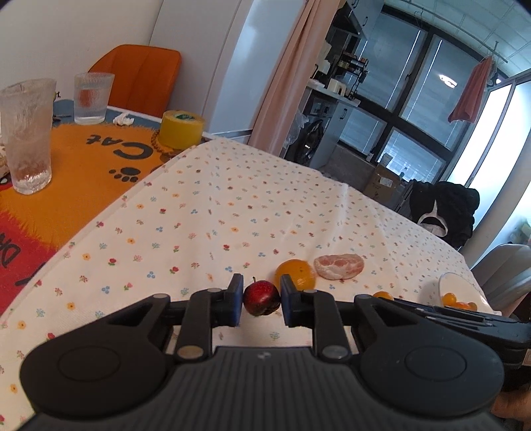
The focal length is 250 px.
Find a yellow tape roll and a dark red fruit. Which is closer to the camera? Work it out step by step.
Yellow tape roll: pixel (181, 129), depth ≈ 37.9 cm
Dark red fruit: pixel (261, 302), depth ≈ 13.0 cm
Comparison: 13.0 < 37.9
Closer: dark red fruit
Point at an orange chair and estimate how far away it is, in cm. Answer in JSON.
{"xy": [139, 76], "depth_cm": 78.8}
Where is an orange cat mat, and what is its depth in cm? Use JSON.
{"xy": [83, 176], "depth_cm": 25.5}
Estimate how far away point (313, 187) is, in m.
0.46
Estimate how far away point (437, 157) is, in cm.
218.5
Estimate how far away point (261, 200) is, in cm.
34.8
